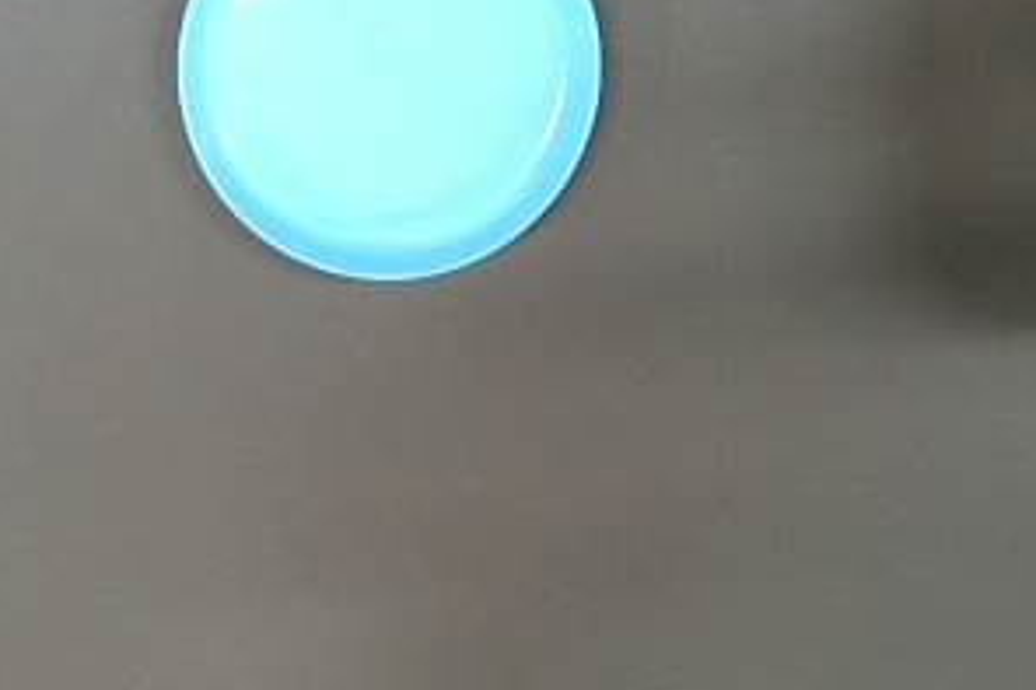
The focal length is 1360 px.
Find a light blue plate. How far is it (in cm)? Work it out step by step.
Position in the image: (393, 61)
Edges: (185, 119), (596, 16)
Size in pixels = sqrt((596 - 185)^2 + (119 - 16)^2) = 424 px
Actual size ≈ 18.6 cm
Depth = focal length * actual size / size in pixels = 1360 * 18.6 / 424 = 59.7 cm
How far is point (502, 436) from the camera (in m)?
0.647
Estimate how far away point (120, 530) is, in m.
0.660
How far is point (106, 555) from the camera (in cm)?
66.2
